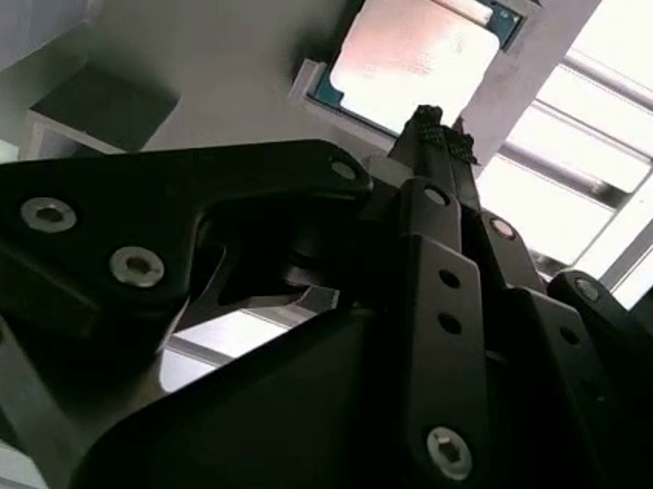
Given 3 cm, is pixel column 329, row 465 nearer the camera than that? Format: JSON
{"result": false}
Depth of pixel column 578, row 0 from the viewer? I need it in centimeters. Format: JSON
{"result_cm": 17.9}
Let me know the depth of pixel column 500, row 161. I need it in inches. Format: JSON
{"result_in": 8.8}
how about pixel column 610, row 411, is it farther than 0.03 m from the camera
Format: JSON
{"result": true}
